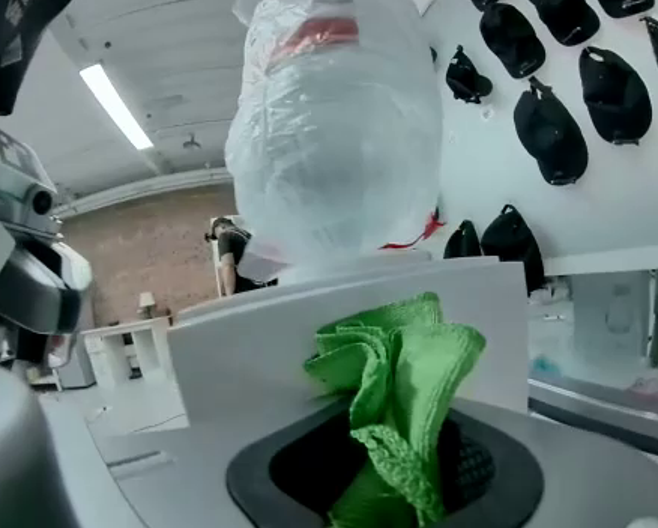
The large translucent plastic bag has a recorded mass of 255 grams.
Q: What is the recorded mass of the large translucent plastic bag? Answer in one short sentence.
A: Its recorded mass is 255 grams.
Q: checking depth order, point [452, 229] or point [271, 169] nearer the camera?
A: Point [271, 169] is closest.
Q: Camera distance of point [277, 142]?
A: It's about 0.181 metres away.
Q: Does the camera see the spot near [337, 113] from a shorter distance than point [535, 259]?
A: Yes.
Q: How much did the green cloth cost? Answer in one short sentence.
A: I can't tell the cloth's price from the photo.
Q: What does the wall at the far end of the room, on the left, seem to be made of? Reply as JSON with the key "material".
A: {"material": "brick"}
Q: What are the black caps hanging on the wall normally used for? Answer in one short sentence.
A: They are normally worn on the head, often to keep the sun out of the eyes.
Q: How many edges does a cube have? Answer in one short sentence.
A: A cube has 12 edges.
